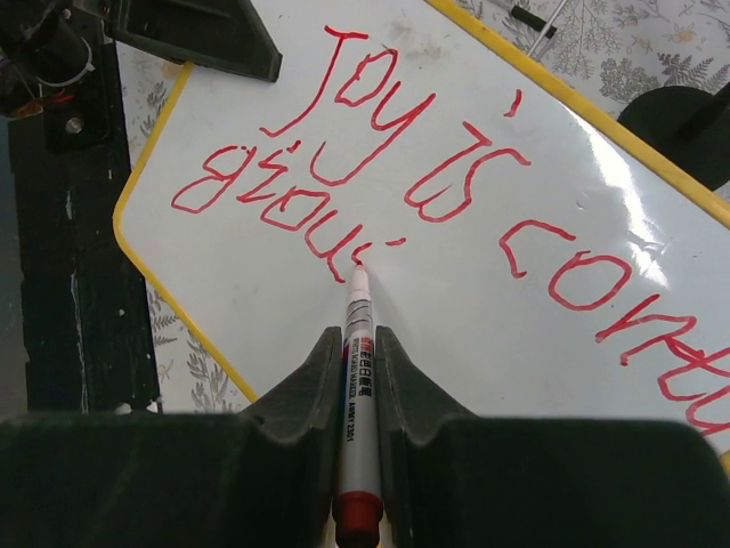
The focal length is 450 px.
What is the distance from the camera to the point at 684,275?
159mm

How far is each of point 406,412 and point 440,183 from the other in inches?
5.12

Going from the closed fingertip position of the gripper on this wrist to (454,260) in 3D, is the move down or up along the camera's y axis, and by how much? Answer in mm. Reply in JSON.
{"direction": "up", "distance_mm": 27}

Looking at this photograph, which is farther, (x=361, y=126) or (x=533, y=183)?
(x=361, y=126)

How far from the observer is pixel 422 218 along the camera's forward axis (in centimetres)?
19.4

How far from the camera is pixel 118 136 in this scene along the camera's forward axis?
0.474 m

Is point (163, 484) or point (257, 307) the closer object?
point (163, 484)

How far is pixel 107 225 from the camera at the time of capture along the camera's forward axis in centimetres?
44.8

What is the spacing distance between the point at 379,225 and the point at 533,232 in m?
0.066

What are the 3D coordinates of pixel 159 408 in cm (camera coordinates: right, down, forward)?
(-18.5, 11.6, 40.0)

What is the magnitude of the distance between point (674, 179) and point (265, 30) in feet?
0.607

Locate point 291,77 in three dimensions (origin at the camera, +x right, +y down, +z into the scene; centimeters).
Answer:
(-3.5, -9.6, 21.2)

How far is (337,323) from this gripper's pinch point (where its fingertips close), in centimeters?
6.8

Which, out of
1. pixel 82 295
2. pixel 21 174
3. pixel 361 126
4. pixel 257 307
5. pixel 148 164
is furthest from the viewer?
pixel 21 174

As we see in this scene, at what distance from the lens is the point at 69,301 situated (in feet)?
1.411

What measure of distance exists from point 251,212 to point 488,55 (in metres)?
0.131

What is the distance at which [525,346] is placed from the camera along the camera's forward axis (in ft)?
0.594

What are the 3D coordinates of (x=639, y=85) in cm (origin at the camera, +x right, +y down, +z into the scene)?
(27.9, -19.7, 45.1)

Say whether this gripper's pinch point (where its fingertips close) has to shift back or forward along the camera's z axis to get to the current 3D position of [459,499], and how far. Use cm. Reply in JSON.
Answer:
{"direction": "back", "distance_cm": 11.4}

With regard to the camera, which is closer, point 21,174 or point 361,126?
point 361,126

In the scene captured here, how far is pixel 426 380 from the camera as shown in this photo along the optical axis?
9.9cm

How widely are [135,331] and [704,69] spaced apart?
0.621 meters

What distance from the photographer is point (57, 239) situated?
44.7cm

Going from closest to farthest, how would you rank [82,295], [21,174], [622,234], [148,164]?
[622,234] → [148,164] → [82,295] → [21,174]

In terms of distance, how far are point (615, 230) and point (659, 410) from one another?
0.069 m

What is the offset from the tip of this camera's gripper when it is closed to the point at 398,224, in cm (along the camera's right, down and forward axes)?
(1.6, -4.3, 5.0)

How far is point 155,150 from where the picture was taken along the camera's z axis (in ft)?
0.825
